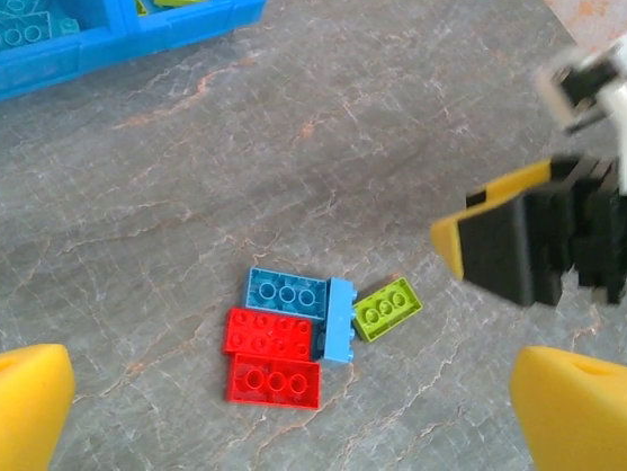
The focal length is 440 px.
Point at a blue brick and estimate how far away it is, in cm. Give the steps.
Pixel: (271, 291)
Edge pixels: (247, 286), (326, 301)
Size in the image = √((326 − 247)² + (301 − 286)²) = 80 px
Real size ≈ 6.3 cm
Depth = focal length × real size ÷ size in the image = 440 × 6.3 ÷ 80 = 34.6 cm
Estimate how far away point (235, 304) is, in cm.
34.8
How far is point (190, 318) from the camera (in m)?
0.332
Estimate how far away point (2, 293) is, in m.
0.300
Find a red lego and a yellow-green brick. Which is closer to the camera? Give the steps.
Red lego: at (261, 380), depth ≈ 30.8 cm
Yellow-green brick: at (392, 304), depth ≈ 37.8 cm
Depths: 30.8 < 37.8
Answer: red lego
